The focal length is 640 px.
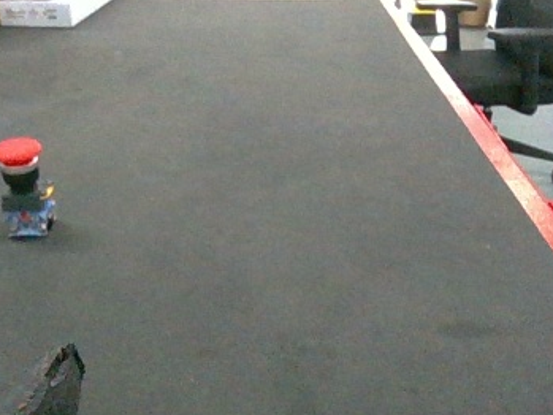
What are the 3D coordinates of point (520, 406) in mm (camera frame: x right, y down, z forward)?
(147, 120, 378)

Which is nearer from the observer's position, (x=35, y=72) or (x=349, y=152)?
(x=349, y=152)

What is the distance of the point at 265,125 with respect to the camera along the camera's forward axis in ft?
2.56

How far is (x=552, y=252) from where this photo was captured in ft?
1.75

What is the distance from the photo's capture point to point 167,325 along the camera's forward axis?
0.44 meters

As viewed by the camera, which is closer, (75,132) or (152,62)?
(75,132)

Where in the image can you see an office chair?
[544, 2]

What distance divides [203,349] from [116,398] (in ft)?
0.21

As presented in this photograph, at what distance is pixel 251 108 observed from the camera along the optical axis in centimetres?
83.1

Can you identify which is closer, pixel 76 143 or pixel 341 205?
pixel 341 205

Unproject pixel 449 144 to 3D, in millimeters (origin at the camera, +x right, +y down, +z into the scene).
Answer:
(201, -72, 742)

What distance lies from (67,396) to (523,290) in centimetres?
44.9

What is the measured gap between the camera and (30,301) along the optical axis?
0.46m

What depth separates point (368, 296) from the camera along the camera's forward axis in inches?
18.59

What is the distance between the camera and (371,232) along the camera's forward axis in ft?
1.83

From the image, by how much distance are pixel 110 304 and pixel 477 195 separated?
371 millimetres

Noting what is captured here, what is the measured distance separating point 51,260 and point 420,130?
1.539 ft

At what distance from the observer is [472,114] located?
2.722ft
